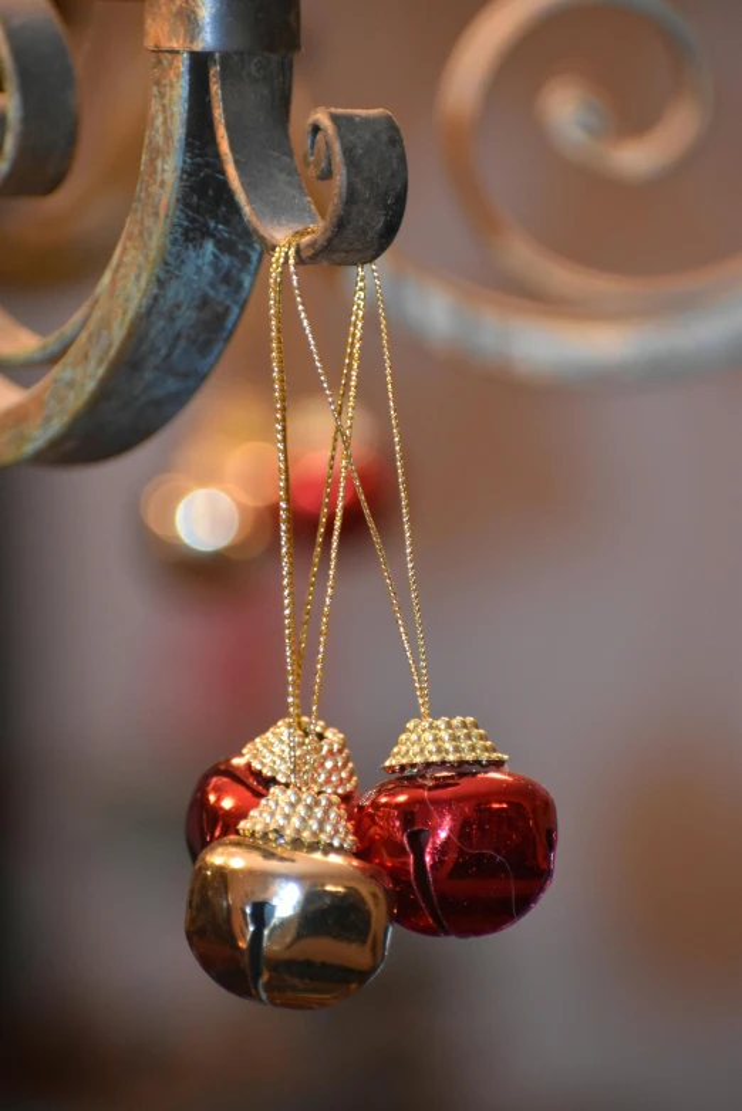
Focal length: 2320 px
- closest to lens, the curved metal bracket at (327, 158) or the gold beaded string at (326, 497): curved metal bracket
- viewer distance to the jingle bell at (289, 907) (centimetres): 38.3
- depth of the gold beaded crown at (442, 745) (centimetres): 41.9
